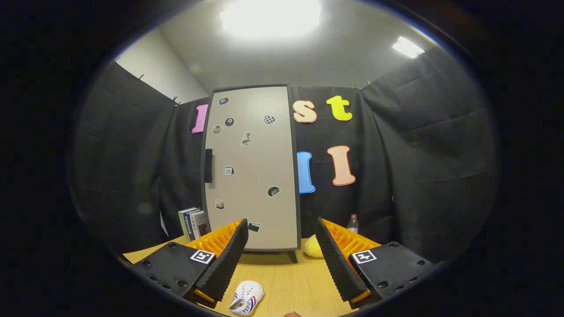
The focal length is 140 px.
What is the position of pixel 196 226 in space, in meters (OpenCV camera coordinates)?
(-0.442, 0.351, 0.545)

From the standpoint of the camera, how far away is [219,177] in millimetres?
510

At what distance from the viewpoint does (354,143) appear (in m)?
1.012

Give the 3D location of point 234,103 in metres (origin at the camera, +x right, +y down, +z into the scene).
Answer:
(-0.227, -0.303, 0.549)

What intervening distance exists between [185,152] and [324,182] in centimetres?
112.3

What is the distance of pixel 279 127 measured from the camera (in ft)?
1.780

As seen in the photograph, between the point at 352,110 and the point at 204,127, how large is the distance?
109.8cm

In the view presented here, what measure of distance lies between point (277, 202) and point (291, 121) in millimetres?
357

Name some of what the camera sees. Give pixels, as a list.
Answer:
- clear bottle (352, 224)

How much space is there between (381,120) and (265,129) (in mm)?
860

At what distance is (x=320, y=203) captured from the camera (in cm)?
100.6

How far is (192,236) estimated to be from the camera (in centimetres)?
54.3

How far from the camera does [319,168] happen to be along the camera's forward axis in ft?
3.374

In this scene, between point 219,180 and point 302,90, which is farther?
point 302,90

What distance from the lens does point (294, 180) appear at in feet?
1.716

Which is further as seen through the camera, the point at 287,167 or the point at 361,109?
the point at 361,109

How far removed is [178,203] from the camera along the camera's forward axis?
89.9 cm

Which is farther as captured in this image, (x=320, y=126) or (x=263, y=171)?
(x=320, y=126)
